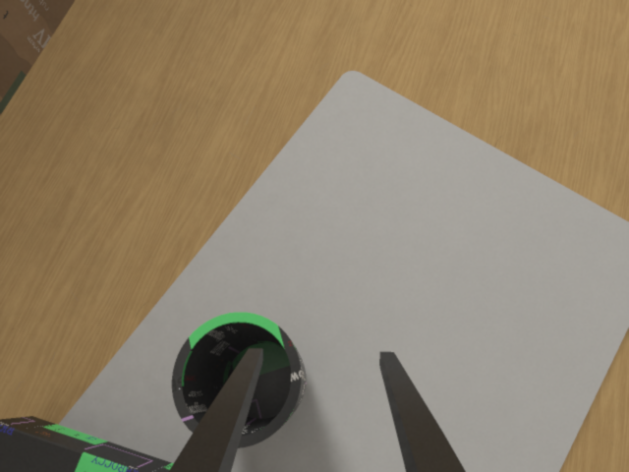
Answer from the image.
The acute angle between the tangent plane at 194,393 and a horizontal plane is 90°.
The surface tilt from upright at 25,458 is 90°.
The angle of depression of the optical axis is 71°.
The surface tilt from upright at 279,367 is 90°.
